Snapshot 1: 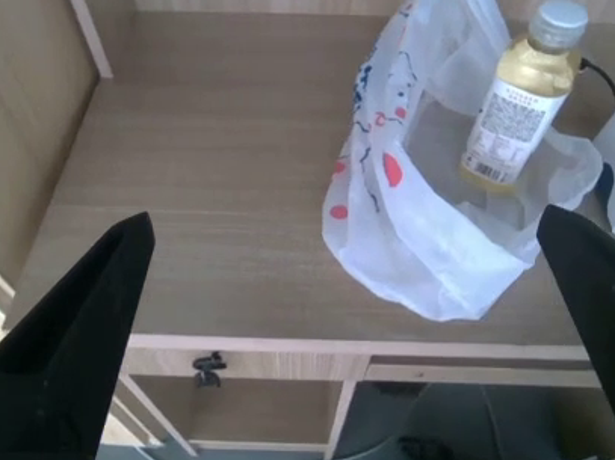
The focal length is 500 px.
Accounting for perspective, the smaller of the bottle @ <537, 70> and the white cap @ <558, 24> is the white cap.
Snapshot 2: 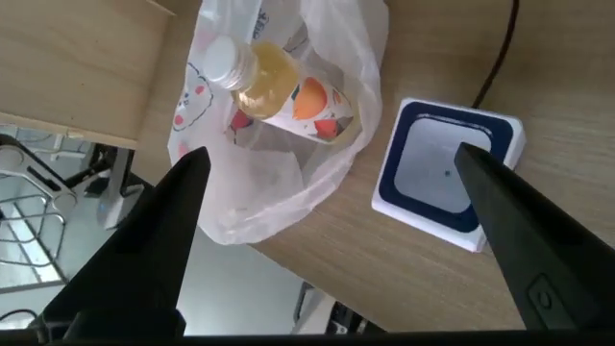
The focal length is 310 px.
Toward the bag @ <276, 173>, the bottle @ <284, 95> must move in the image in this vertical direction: down.
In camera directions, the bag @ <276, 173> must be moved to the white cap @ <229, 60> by 1.7 centimeters to the left, 8.2 centimeters up and 17.7 centimeters back.
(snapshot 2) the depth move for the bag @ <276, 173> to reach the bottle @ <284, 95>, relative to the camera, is closer
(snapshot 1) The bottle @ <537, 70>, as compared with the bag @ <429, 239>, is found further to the right in the image.
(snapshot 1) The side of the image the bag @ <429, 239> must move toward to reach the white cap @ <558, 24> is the right.
